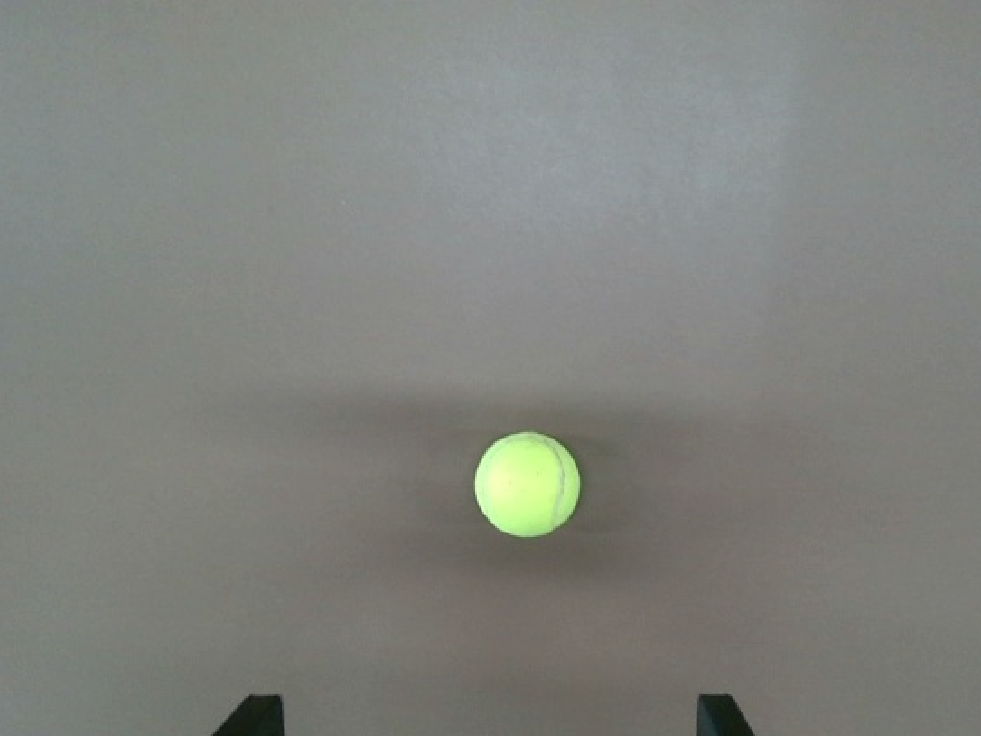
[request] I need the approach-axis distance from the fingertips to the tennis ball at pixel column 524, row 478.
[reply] Approximately 25.8 cm.
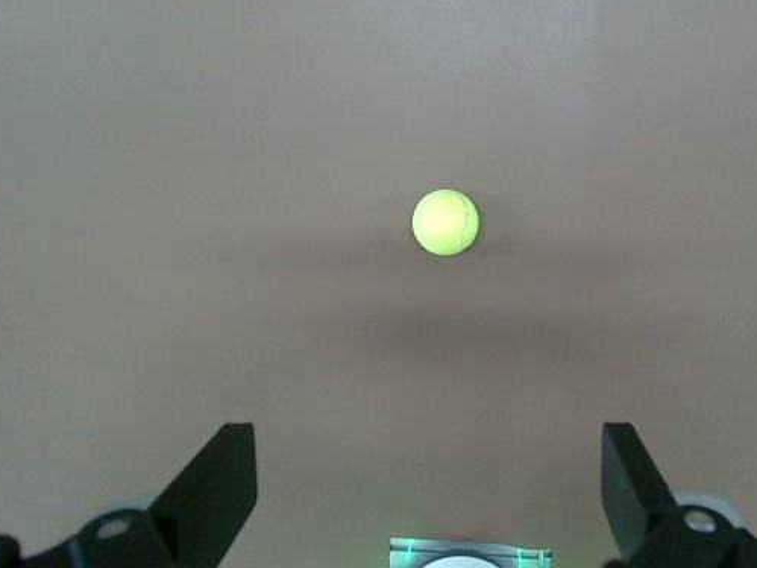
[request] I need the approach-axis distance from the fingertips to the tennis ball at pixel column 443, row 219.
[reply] Approximately 40.9 cm.
